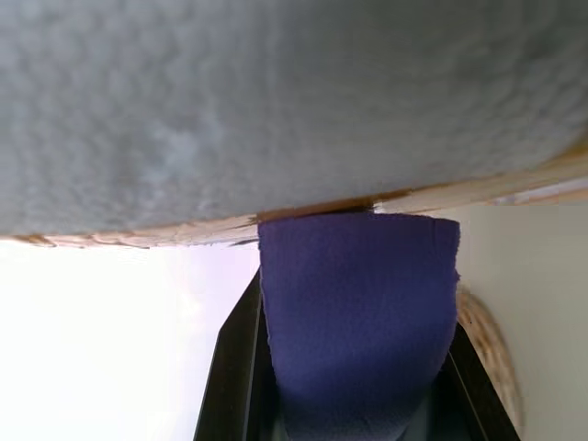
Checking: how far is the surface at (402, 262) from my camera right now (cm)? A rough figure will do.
6 centimeters
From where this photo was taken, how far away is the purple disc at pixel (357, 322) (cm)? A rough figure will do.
6 centimeters
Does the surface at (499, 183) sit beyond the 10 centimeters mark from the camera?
no
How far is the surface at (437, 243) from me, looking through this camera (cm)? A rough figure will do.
6 centimeters
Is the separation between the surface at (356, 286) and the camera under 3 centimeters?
no
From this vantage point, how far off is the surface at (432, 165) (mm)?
57 millimeters
